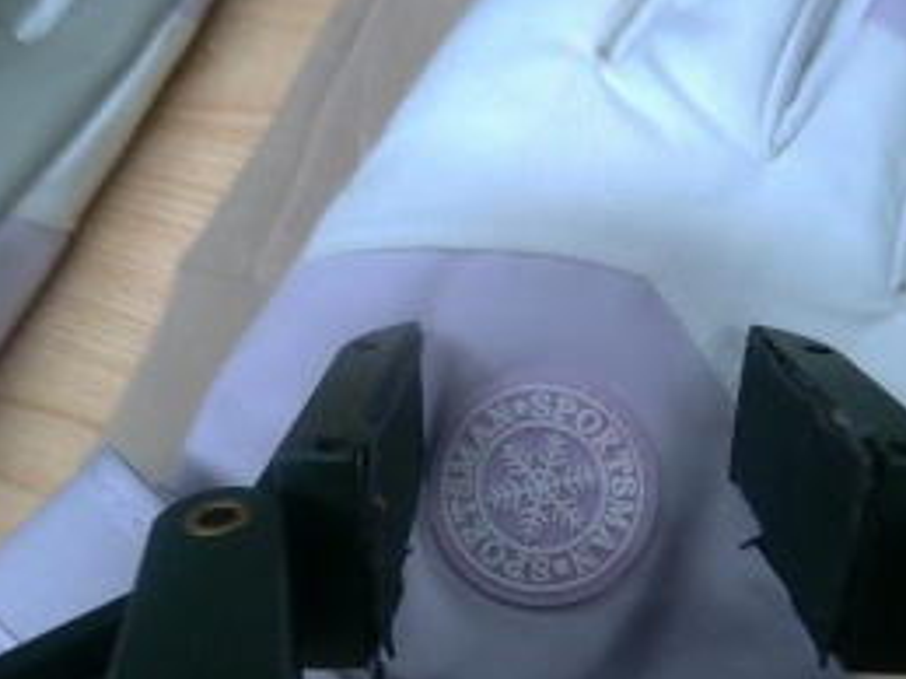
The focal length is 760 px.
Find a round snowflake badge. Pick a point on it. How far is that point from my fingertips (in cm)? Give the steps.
Where the fingertips would meet: at (566, 397), depth ≈ 11.2 cm
Round snowflake badge: at (543, 491), depth ≈ 9.6 cm
Ahead = object depth - fingertip depth = 9.6 - 11.2 = -1.6 cm
Right of the fingertips ≈ -0.4 cm
Down from the fingertips ≈ 1.1 cm
Total distance = √(ahead² + right² + down²) = √((-1.6)² + (-0.4)² + 1.1²) = 2.0 cm
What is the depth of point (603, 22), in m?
0.12
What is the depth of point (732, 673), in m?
0.10
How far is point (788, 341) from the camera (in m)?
0.09
